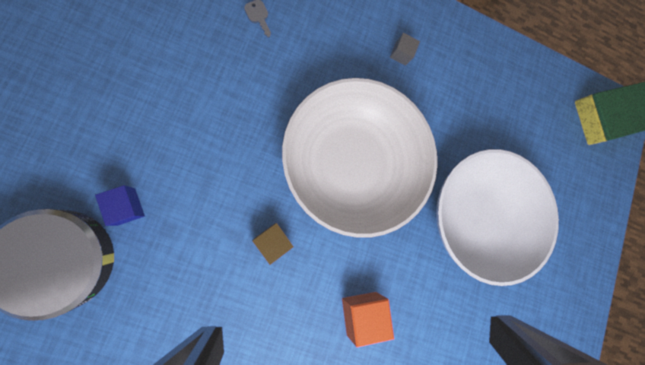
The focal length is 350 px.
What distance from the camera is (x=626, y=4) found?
1726mm

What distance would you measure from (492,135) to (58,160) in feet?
1.437

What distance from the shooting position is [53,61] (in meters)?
0.320

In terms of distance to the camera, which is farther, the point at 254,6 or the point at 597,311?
the point at 597,311

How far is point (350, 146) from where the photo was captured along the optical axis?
0.362 metres

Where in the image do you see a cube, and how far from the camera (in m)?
(272,243), 0.314 m

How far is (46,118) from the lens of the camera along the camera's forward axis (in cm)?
31.4

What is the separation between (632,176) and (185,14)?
54.8 centimetres

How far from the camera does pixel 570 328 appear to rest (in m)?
0.395

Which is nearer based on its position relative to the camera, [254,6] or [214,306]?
[214,306]

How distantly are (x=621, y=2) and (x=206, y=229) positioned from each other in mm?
2287

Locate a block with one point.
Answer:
[367,318]

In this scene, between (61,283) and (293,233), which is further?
(293,233)

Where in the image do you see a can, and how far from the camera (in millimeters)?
(52, 262), 272 millimeters

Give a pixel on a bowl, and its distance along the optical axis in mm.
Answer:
(359,157), 363 mm

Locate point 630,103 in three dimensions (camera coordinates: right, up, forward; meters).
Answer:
(0.357, 0.091, 0.409)

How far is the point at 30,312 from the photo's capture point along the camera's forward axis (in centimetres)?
26.6

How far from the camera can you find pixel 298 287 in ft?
1.118

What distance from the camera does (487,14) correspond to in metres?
1.560

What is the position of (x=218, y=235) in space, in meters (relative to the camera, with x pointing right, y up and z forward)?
(-0.098, -0.050, 0.332)

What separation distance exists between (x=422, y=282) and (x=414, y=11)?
29.9cm

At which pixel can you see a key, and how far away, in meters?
[258,15], 0.359 meters
